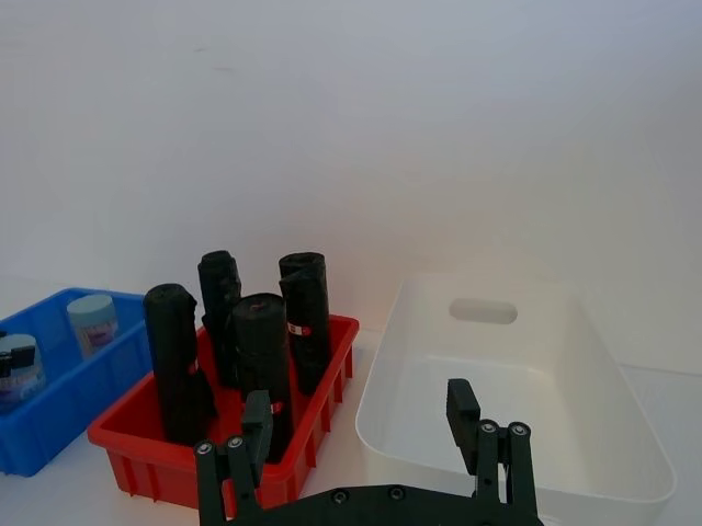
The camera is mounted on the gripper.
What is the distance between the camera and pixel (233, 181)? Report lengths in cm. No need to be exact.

The depth is 60 cm.

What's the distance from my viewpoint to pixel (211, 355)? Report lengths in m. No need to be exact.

0.50 m, roughly.

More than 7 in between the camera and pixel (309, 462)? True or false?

true

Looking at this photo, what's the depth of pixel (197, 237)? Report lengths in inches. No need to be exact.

26 in from the camera.

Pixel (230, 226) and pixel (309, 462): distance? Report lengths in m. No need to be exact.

About 0.36 m, straight-line.

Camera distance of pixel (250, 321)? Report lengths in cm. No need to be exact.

Roughly 33 cm.

